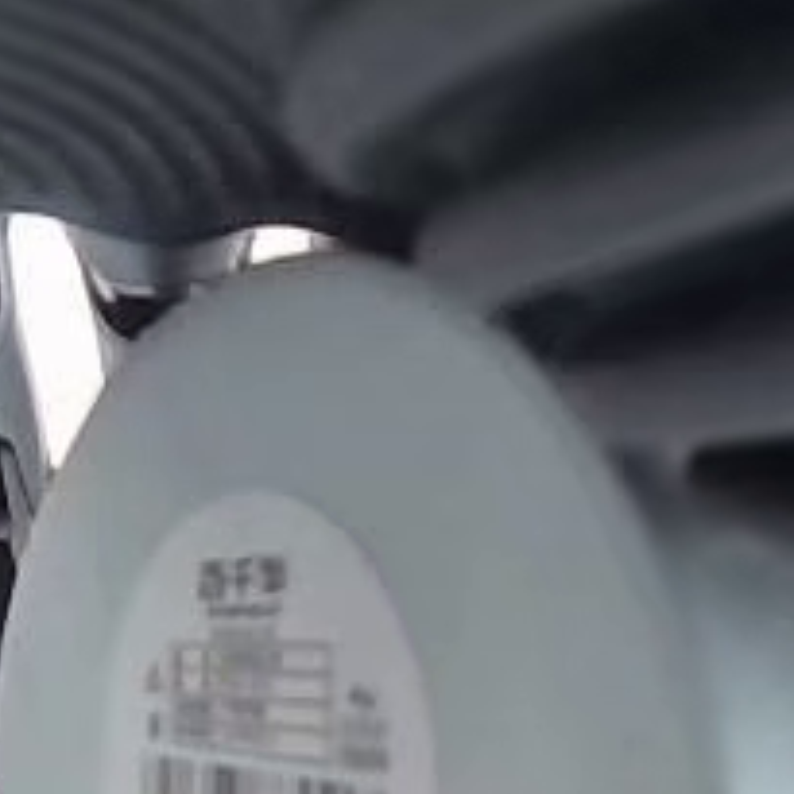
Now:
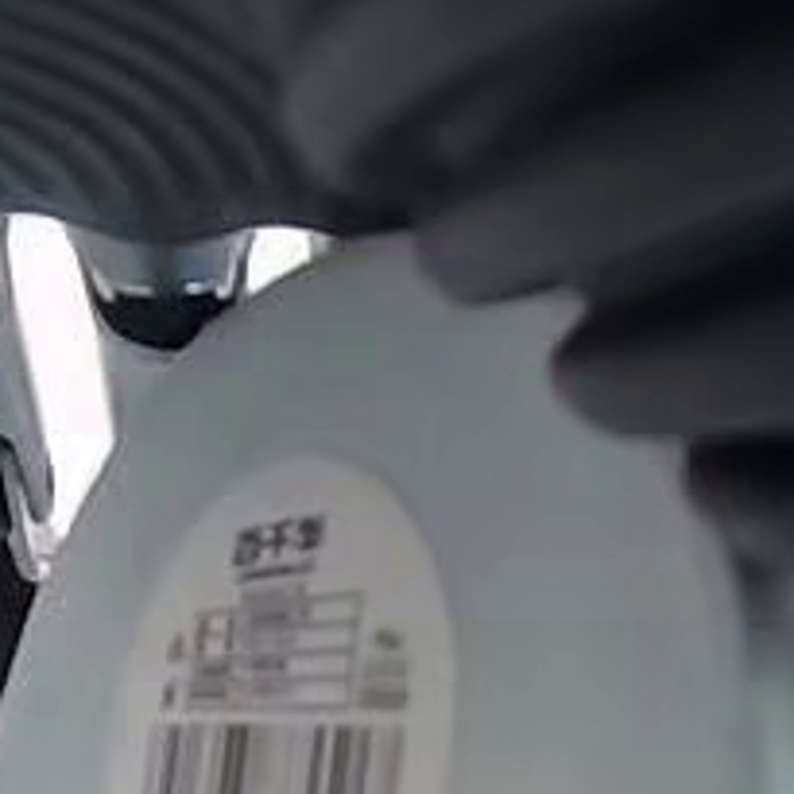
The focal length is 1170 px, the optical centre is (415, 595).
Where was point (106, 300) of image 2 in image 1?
on the gripper
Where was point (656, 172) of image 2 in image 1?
on the gripper
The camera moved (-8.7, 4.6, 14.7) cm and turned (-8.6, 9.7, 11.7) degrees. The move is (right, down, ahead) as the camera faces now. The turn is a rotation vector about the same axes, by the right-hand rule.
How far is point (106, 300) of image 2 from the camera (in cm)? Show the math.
In image 1: it moves with the camera, so can't triangulate
Estimated depth ≈ 12.3 cm
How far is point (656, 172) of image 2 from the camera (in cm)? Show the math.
In image 1: it moves with the camera, so can't triangulate
Estimated depth ≈ 5.7 cm
